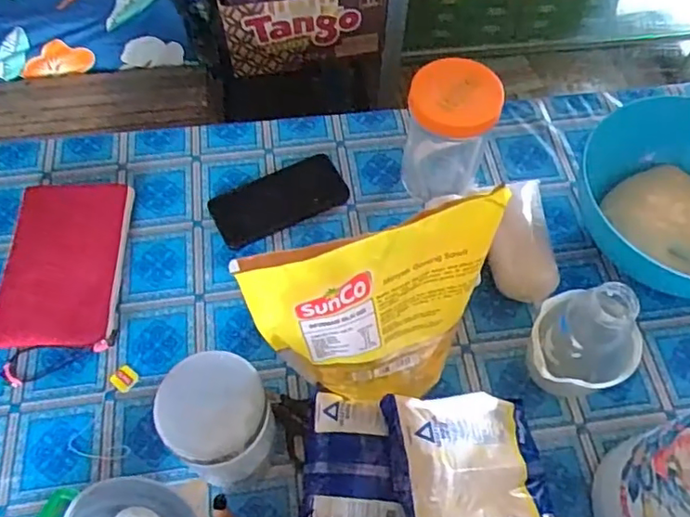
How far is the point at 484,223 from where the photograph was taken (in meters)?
0.431

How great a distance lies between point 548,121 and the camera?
0.795m

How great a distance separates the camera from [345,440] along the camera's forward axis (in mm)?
563

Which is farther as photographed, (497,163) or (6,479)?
(497,163)

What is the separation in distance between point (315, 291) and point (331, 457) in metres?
0.212

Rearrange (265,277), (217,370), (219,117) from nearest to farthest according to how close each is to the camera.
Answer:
(265,277) < (217,370) < (219,117)

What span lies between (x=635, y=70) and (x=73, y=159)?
1.333 metres

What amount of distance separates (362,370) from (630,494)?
0.241 metres

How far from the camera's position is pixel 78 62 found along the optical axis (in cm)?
113.5

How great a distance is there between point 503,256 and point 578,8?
104.4 cm

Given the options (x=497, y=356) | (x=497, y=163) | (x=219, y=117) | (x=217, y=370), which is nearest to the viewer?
(x=217, y=370)

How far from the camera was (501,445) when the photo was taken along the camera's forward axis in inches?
21.38

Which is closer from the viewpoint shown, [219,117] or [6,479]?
[6,479]

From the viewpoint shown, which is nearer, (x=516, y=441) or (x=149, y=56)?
(x=516, y=441)

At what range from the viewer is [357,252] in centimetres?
40.9

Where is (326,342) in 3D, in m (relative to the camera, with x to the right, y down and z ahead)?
(-0.015, 0.066, 0.469)

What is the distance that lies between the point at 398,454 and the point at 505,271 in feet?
0.774

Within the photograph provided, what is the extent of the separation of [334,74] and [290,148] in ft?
1.630

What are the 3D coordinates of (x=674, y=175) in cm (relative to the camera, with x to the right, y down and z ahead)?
(36.5, -9.2, 66.2)

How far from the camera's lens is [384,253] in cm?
42.4

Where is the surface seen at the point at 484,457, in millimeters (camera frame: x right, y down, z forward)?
(123, 176, 532)

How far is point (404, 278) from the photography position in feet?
1.478

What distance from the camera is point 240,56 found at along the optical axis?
1085mm
